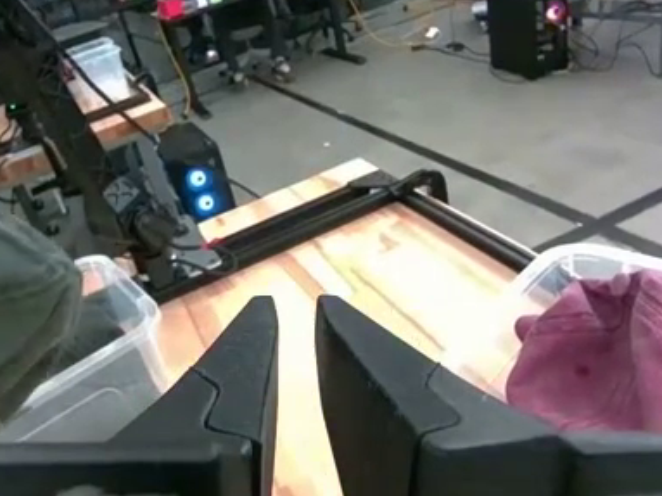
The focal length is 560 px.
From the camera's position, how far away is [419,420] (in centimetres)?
6.4

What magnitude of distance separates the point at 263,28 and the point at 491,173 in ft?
9.333

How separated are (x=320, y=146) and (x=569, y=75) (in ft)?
4.930

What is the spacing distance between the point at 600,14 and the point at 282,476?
11.527ft

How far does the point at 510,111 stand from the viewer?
3.214 m

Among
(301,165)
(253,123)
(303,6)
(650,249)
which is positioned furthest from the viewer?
(303,6)

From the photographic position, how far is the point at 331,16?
16.257 feet

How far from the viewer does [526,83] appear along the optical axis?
3.497 m

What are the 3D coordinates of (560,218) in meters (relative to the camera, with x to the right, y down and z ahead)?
(0.870, -0.116, 2.290)

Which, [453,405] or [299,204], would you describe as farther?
[299,204]

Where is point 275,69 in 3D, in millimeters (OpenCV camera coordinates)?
(-488, -1550, 4811)

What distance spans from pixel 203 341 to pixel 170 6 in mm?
3939

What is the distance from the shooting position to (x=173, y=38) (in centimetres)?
422.2

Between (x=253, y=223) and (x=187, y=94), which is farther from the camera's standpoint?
(x=187, y=94)

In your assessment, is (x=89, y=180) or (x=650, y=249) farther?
(x=650, y=249)

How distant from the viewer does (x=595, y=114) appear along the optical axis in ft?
9.708

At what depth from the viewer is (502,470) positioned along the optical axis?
48 millimetres

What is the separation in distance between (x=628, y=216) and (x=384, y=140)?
1.382m

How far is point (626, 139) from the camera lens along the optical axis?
269.8 cm

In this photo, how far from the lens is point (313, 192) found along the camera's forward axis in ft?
3.064

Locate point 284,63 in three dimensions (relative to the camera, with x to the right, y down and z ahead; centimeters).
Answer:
(-41.1, -160.2, 479.6)

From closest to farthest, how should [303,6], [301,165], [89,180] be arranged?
[89,180] < [301,165] < [303,6]
